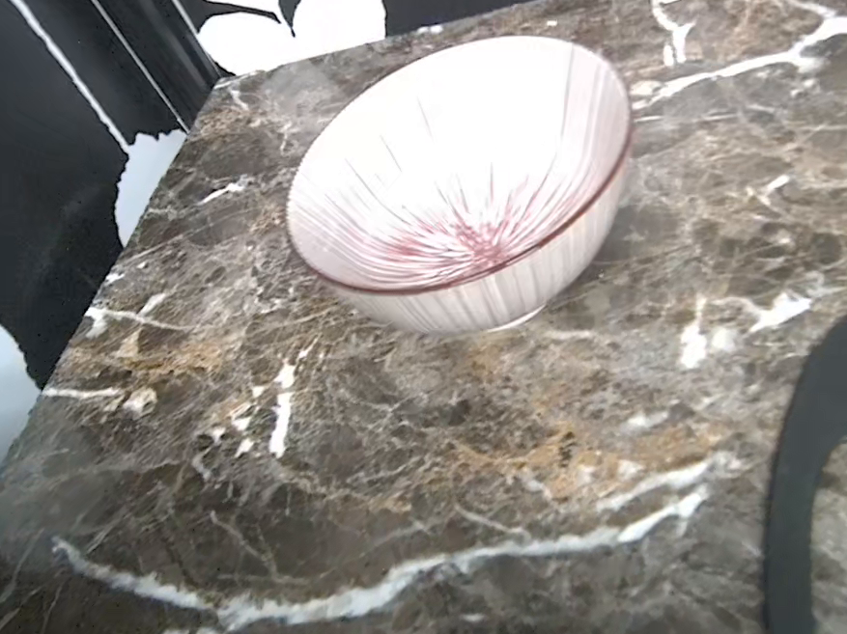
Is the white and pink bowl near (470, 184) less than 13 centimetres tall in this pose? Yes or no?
Yes.
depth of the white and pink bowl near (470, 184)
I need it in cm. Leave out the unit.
25.4
